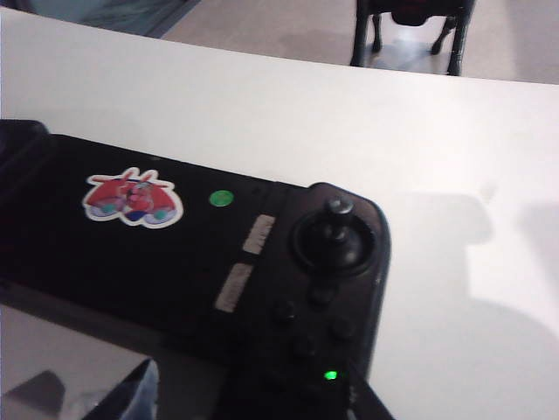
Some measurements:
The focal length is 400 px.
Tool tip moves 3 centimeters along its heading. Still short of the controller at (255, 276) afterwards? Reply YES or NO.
YES

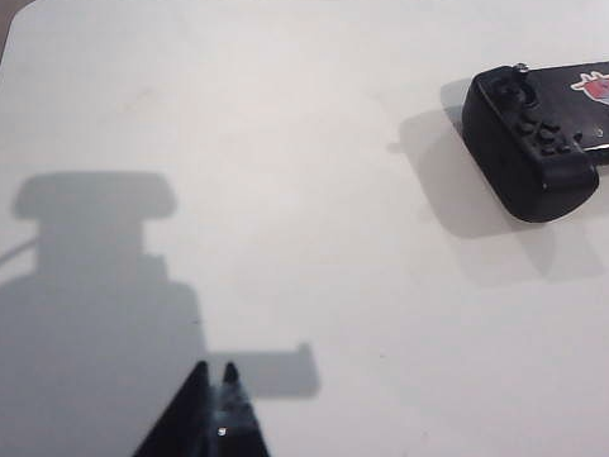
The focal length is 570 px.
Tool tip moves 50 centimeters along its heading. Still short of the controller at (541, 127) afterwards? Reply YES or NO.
NO

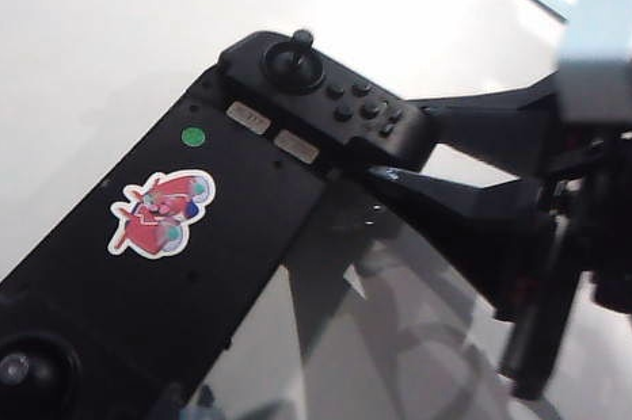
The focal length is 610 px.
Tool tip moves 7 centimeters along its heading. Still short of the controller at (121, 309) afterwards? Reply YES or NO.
YES

